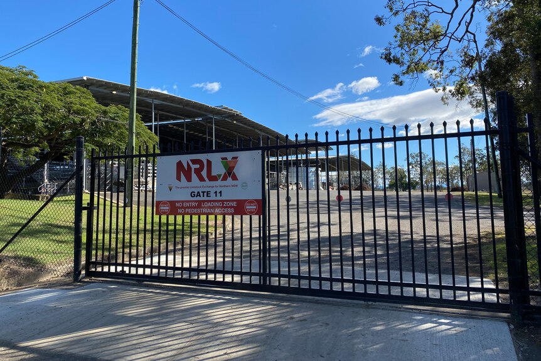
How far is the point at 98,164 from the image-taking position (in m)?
5.87

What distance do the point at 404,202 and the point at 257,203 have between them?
1896cm

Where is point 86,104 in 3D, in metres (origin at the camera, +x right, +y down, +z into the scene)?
(-8.94, -3.68, 16.61)

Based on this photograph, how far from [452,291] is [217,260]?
4252 mm

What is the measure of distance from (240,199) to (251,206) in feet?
0.71

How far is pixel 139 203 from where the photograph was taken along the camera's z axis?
551 centimetres

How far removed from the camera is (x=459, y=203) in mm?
21031

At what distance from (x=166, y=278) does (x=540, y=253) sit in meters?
4.90

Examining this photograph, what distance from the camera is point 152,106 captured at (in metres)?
30.1

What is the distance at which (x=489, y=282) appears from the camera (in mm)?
5145

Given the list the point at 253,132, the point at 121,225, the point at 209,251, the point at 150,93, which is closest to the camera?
the point at 209,251

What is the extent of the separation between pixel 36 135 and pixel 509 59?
18337 mm

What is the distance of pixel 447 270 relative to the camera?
231 inches

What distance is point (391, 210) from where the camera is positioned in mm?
17500

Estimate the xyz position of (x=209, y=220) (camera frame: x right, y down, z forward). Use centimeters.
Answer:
(-220, 144, 1244)

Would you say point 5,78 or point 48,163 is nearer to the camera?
point 5,78

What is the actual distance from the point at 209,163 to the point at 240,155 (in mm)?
539

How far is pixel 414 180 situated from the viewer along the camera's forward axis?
257ft

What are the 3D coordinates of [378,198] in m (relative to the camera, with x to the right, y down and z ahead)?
(7.49, 1.22, 23.81)

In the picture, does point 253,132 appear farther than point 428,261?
Yes

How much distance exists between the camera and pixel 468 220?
1298 centimetres

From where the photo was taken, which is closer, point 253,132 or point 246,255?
point 246,255

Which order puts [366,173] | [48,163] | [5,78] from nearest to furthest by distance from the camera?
1. [5,78]
2. [48,163]
3. [366,173]
